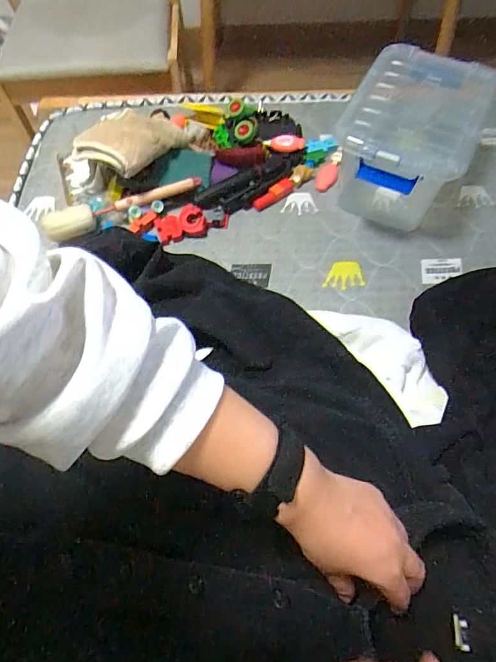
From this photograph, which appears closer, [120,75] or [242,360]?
[242,360]

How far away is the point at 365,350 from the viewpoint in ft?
1.94

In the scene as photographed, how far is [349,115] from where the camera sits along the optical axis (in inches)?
25.62

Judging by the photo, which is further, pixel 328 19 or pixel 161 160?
pixel 328 19

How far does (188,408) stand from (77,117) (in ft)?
2.73

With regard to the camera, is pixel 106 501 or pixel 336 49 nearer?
pixel 106 501

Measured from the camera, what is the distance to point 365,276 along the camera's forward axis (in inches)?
26.88

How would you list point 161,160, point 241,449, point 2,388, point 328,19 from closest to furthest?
point 2,388 < point 241,449 < point 161,160 < point 328,19

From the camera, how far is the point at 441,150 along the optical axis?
1.919 ft

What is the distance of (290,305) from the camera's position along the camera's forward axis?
1.945 ft

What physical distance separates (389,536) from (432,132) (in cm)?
55.8

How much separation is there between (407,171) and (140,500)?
0.57m

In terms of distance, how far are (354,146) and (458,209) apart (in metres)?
0.25

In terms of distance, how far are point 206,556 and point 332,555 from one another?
274mm

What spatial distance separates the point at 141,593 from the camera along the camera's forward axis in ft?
1.69

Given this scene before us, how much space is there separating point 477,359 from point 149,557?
506mm

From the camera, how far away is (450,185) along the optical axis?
2.416 ft

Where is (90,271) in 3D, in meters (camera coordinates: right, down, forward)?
(-0.084, -0.032, 0.226)

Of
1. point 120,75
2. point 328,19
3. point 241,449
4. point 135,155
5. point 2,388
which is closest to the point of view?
point 2,388

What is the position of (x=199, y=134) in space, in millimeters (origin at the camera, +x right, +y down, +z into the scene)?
(-93, -378, 809)

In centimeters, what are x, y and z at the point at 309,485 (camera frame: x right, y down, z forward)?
(4.4, 11.0, 30.5)

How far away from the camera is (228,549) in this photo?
53.3 centimetres

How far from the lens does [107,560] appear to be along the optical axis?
20.84 inches
